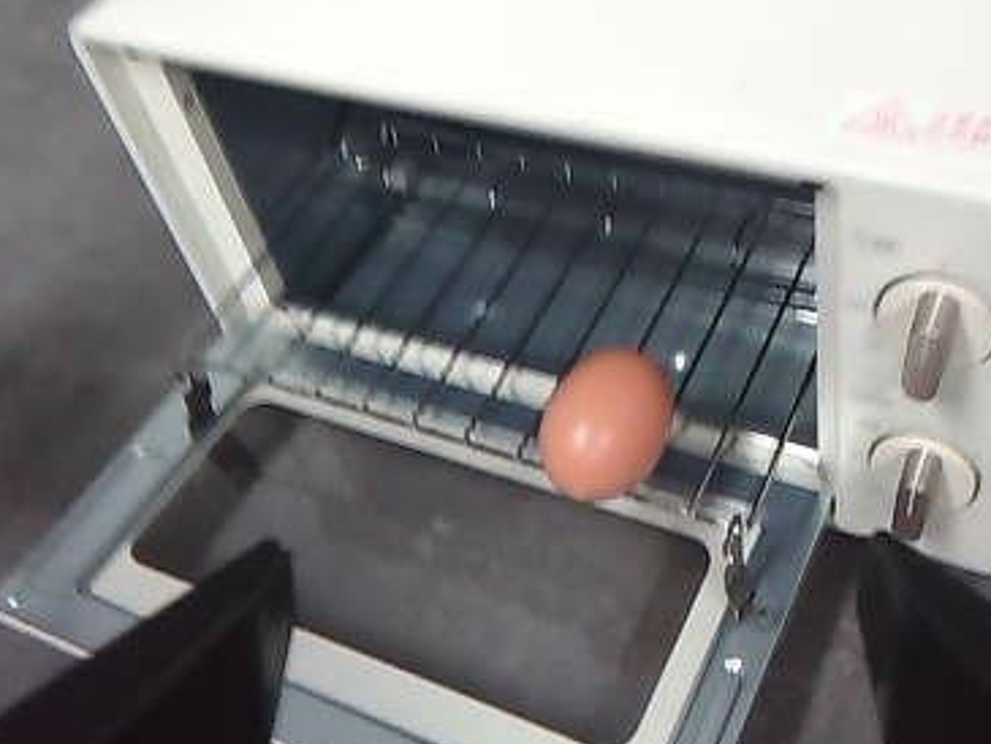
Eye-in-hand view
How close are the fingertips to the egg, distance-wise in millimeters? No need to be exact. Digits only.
311

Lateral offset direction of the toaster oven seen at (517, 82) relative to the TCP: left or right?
left

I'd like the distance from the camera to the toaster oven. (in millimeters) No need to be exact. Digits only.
393

